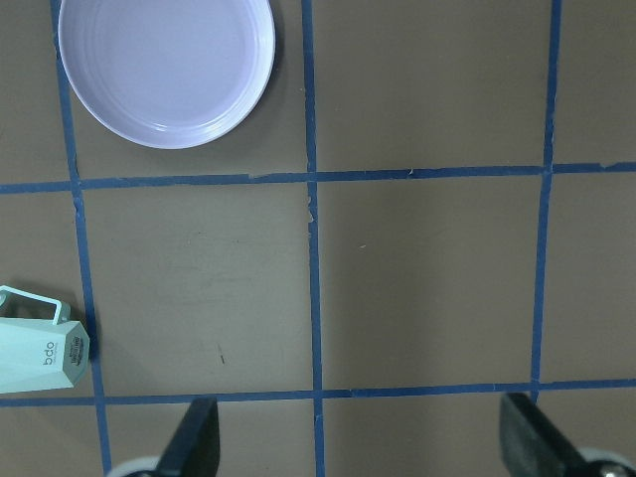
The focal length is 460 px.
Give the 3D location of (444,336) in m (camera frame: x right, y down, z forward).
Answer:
(0.135, 0.105, 0.503)

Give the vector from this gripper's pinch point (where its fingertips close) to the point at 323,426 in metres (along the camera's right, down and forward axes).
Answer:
(-0.009, 0.153, 0.359)

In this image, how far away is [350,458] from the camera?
52.6 cm

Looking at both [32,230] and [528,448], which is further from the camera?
[32,230]

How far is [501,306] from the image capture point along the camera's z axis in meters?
0.497

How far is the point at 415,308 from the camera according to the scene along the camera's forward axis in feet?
1.630

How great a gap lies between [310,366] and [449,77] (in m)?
0.335

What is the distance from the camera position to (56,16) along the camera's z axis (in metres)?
0.445

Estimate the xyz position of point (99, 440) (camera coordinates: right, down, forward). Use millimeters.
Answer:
(-250, 227, 520)

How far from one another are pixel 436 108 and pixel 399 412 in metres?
0.331

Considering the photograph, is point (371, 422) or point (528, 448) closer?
point (528, 448)

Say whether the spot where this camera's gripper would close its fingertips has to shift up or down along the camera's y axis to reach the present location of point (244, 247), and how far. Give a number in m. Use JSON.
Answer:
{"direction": "up", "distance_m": 0.050}

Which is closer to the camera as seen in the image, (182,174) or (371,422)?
(182,174)

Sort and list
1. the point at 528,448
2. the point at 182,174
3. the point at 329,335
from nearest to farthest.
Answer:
1. the point at 528,448
2. the point at 182,174
3. the point at 329,335

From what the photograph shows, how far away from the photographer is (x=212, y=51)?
44.8 cm

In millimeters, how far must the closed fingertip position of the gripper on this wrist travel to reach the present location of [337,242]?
329

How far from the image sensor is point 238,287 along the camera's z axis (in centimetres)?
49.2

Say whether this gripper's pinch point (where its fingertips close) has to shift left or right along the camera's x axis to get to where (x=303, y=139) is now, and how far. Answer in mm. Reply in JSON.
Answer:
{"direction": "left", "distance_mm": 30}

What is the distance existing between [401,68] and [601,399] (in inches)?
16.80

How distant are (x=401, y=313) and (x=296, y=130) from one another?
223 mm

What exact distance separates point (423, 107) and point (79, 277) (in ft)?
1.311

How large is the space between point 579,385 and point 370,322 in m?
0.247

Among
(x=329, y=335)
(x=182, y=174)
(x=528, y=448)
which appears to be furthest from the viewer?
(x=329, y=335)

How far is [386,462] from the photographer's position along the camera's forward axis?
52.7 cm

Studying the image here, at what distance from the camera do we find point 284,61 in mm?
453

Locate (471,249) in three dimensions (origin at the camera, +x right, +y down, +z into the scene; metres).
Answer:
(0.159, 0.010, 0.486)

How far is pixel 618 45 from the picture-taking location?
451mm
